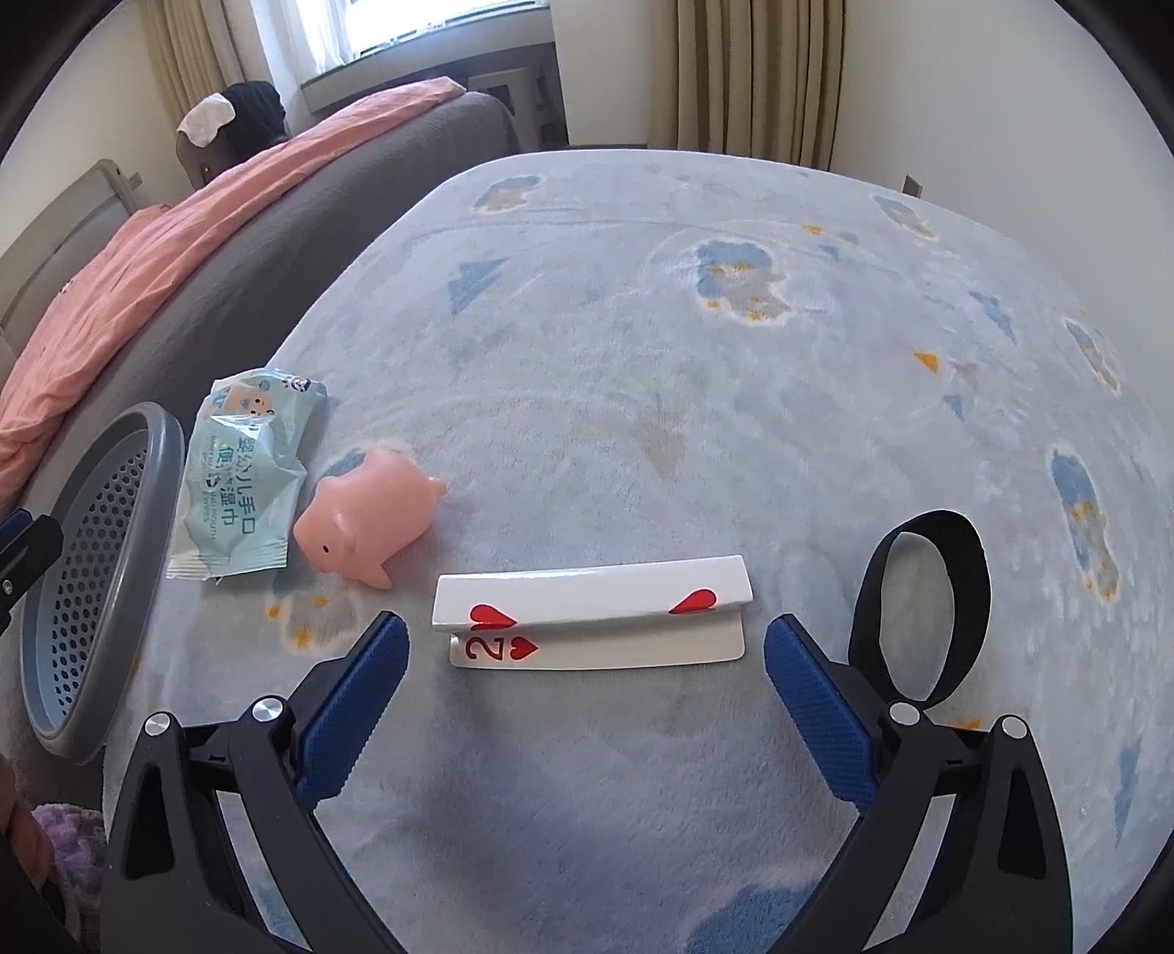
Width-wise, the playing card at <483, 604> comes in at 1.5 centimetres.
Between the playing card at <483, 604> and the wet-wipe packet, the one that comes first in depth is the playing card.
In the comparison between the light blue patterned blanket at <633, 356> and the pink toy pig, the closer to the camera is the pink toy pig.
